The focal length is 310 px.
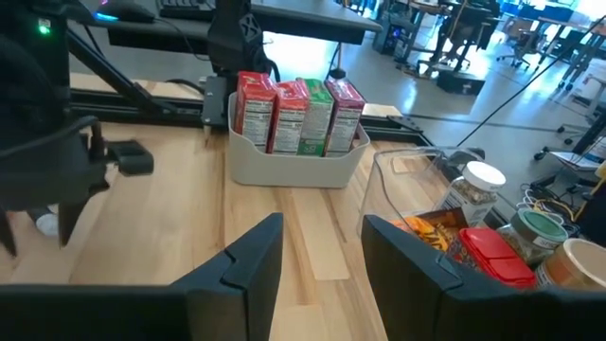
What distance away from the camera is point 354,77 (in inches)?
139.15

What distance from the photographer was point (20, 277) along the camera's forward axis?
0.270 meters

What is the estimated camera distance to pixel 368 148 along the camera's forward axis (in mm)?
587

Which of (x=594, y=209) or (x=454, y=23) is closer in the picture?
(x=594, y=209)

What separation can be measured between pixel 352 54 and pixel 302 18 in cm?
372.5

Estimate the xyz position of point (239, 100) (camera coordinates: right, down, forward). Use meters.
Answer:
(-0.084, -0.098, 0.420)

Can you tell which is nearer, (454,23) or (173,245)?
(173,245)

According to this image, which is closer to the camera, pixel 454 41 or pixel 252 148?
pixel 252 148

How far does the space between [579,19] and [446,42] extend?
2.155 meters

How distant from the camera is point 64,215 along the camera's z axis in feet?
0.883

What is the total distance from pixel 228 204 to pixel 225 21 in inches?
10.26

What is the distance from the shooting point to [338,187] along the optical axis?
1.515ft

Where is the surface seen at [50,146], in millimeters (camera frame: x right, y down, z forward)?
(-167, -17, 204)

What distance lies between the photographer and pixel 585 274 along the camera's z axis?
0.245 meters

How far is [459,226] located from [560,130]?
3942mm

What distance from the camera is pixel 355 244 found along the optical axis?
37.9cm

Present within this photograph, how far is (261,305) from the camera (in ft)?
0.237
